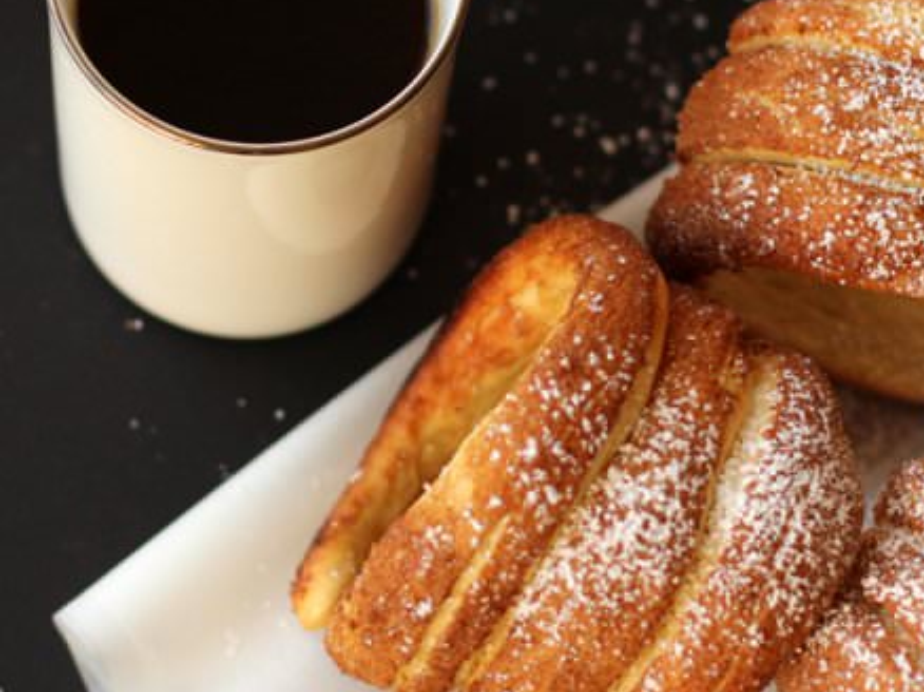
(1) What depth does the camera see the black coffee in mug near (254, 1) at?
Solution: The camera is 65.4cm from the black coffee in mug near (254, 1).
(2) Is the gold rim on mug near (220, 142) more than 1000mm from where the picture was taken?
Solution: Nope.
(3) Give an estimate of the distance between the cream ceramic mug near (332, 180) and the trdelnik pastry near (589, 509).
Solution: Close to 8.2cm.
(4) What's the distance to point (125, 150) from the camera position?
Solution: It's 63.8cm away.
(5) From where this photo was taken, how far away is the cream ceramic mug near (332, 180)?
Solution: I'd estimate 64.3cm.
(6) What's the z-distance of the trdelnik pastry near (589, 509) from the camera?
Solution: About 63.6cm.
